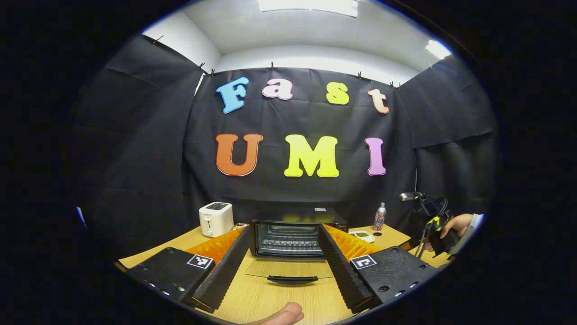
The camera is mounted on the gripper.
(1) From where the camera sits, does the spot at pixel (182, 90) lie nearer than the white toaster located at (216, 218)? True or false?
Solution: false
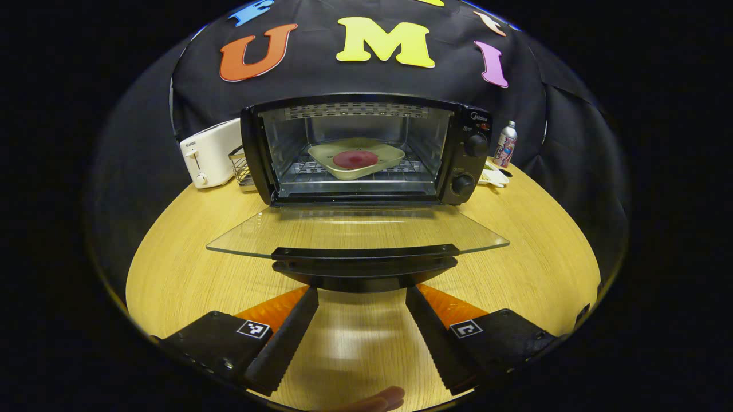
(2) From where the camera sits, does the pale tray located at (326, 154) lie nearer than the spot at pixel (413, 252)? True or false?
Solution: false
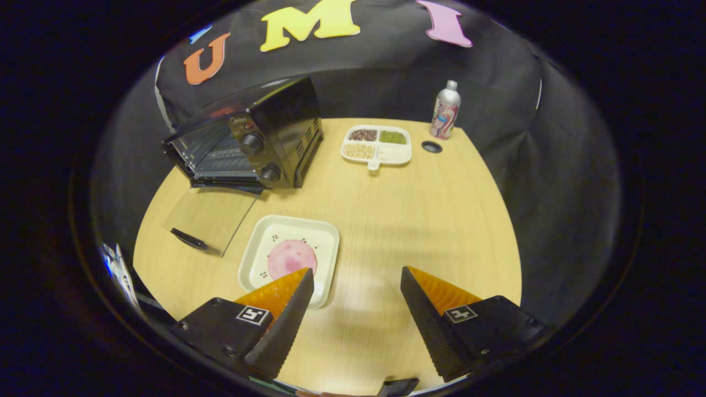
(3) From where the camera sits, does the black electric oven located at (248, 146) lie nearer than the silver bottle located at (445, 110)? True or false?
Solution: true
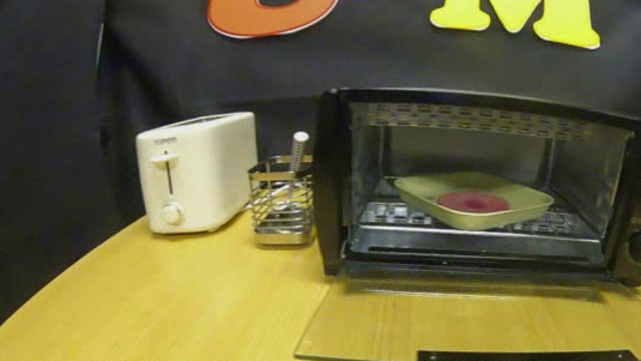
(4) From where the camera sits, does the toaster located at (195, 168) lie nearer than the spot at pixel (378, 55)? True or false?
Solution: true
